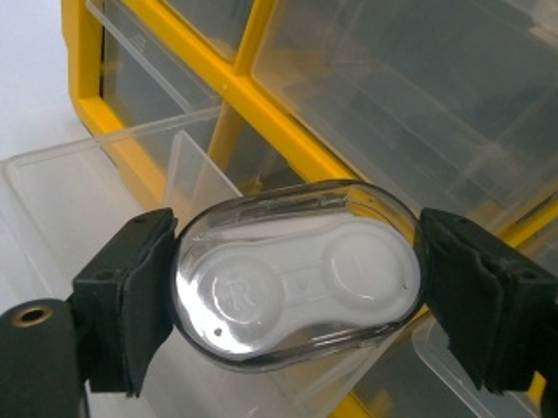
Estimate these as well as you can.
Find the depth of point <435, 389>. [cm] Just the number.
15
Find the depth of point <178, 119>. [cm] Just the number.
16
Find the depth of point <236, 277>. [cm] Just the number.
8
